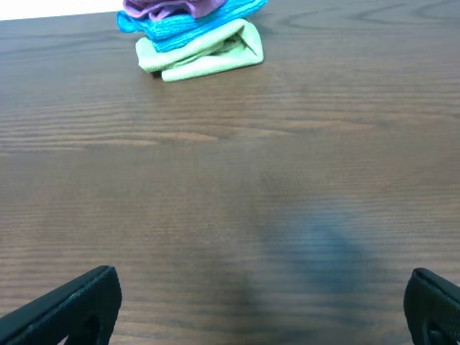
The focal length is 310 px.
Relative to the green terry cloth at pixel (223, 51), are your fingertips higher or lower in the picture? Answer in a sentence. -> In the picture, the fingertips appear lower than the green terry cloth at pixel (223, 51).
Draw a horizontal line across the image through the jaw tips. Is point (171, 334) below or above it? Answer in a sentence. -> Point (171, 334) appears below the jaw tips in the image.
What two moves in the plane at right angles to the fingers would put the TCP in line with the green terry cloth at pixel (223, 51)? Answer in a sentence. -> Before approaching the green terry cloth at pixel (223, 51), the arm must first move 4.4 centimetres to the left and 3.8 centimetres up.
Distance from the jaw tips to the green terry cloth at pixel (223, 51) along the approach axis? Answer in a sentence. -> For the fingertips to be even with the green terry cloth at pixel (223, 51), the arm must advance 34.8 centimetres.
